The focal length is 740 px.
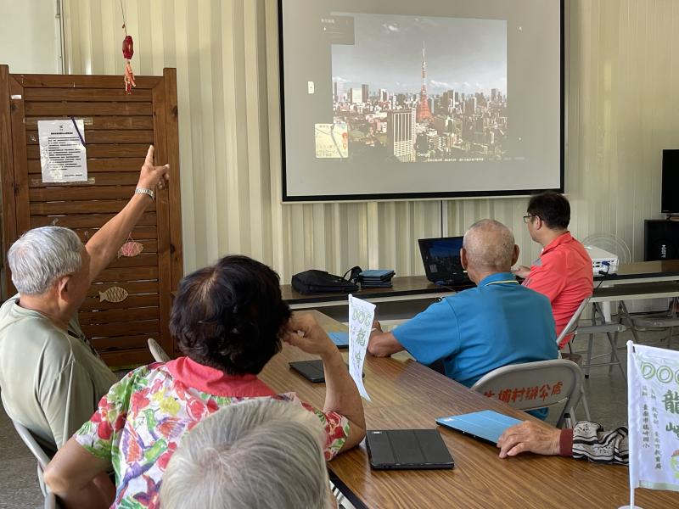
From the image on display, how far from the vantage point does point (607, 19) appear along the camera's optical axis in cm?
695

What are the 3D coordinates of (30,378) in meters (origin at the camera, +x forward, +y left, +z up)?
(2.05, 0.86, -0.34)

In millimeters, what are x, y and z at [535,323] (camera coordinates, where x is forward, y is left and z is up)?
(2652, -703, -247)

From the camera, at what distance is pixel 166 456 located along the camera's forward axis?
148 centimetres

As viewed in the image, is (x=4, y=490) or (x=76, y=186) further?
(x=76, y=186)

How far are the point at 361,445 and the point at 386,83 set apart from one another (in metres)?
4.69

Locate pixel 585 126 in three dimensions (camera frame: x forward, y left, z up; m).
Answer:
(6.96, -2.31, 1.20)

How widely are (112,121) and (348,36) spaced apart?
2.05 meters

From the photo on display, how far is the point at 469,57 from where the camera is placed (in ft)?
20.9

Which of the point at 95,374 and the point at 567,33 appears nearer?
the point at 95,374

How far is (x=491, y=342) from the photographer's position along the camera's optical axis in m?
2.57

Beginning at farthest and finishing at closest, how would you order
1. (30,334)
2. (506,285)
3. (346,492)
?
(506,285)
(30,334)
(346,492)

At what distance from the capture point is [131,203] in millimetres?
3129

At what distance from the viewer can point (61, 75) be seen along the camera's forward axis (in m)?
4.98

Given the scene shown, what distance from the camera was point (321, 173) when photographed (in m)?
5.98

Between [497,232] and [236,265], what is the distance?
1.52 metres

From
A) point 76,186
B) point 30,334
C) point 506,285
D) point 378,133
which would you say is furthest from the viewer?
point 378,133

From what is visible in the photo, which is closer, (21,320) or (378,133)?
(21,320)

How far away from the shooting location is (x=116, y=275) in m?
5.14

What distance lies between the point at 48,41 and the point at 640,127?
5.39 metres

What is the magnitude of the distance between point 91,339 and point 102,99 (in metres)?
1.66

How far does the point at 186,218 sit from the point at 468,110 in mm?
2585

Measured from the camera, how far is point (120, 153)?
16.7ft
